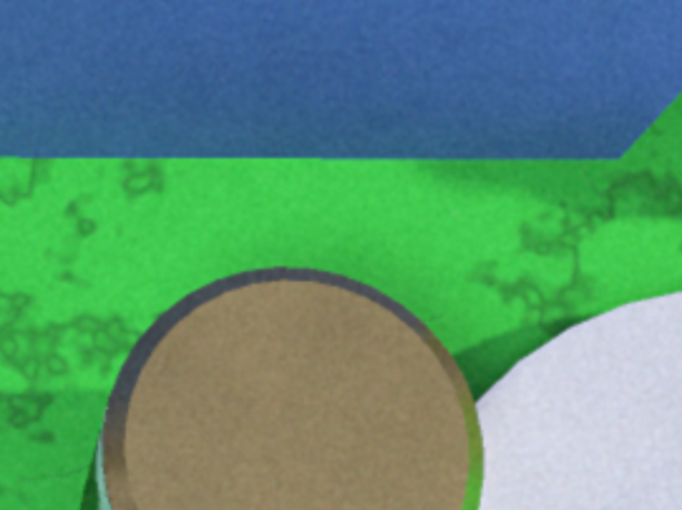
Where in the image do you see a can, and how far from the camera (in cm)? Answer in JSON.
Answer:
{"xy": [278, 476], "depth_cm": 37.5}

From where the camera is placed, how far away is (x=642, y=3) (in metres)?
0.43

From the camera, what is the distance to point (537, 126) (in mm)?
499

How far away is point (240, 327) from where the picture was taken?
38.2 centimetres

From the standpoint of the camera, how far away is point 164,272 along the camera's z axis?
0.50m
